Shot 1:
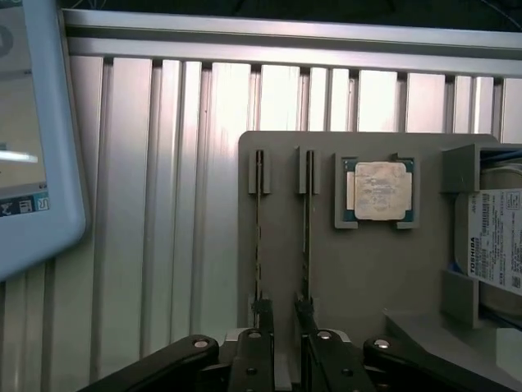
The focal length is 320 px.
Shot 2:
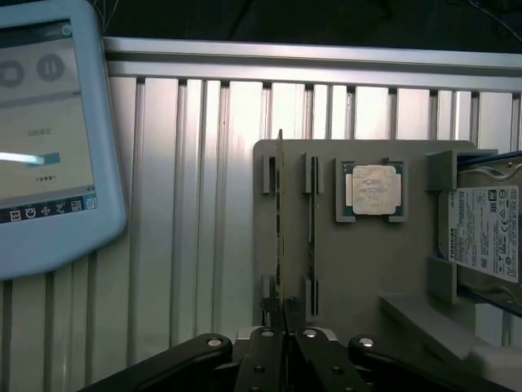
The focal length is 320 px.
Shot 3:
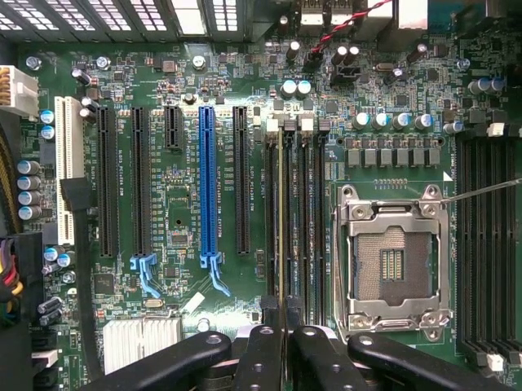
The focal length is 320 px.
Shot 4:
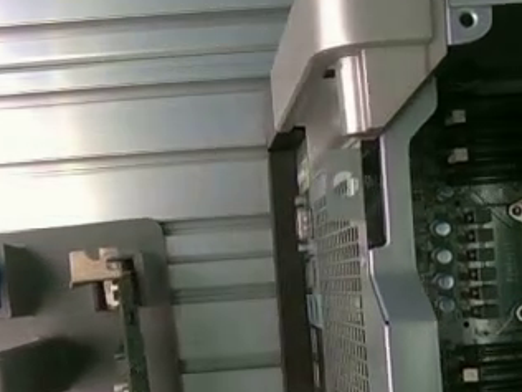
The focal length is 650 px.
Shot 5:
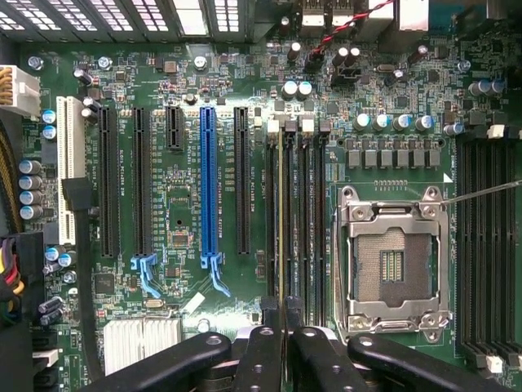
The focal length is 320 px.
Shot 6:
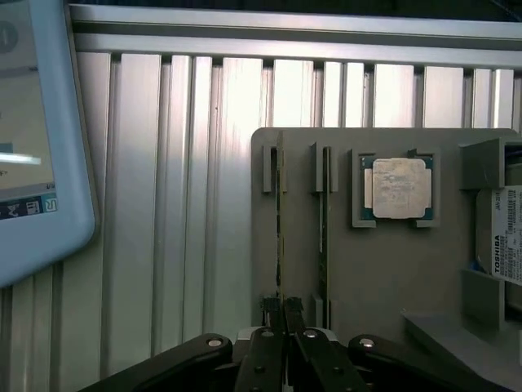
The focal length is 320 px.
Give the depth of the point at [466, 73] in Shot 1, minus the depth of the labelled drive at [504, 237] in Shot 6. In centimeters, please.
5.6 cm
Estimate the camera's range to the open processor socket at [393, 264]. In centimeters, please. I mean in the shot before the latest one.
20.7 cm
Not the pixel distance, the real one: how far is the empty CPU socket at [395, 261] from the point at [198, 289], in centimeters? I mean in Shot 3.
12.6 cm
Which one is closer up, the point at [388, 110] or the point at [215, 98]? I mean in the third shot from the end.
The point at [388, 110]
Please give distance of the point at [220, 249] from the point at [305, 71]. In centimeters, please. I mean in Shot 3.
12.5 cm
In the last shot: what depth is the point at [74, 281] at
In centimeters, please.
24.8 cm
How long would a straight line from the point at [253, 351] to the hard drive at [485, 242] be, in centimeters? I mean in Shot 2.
21.2 cm
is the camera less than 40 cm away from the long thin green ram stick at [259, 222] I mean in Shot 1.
Yes
